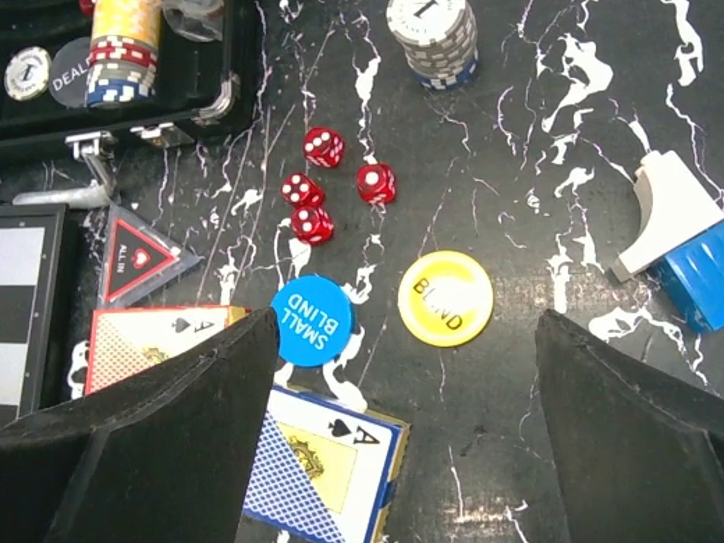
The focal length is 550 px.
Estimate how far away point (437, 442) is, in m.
0.28
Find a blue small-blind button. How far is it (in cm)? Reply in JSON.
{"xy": [311, 319], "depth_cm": 30.1}
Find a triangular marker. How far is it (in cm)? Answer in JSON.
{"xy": [141, 261], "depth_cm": 33.0}
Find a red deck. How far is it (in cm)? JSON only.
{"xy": [151, 340], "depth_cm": 30.4}
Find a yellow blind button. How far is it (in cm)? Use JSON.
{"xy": [444, 298], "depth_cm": 28.7}
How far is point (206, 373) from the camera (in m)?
0.10
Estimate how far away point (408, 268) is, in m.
0.30
